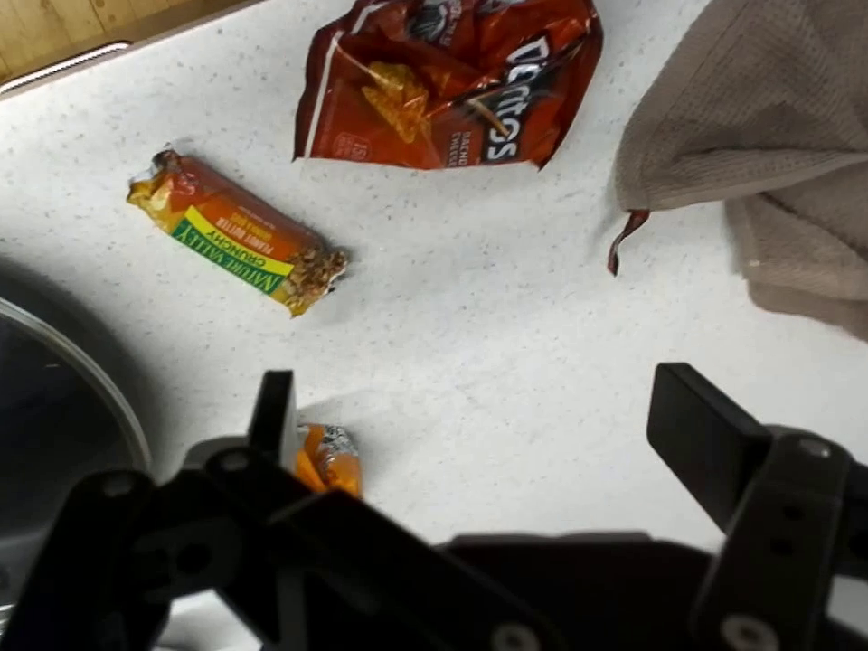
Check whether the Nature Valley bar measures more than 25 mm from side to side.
yes
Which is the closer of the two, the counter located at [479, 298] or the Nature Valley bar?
the Nature Valley bar
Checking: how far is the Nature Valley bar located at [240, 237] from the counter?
164 mm
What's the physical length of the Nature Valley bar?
117 mm
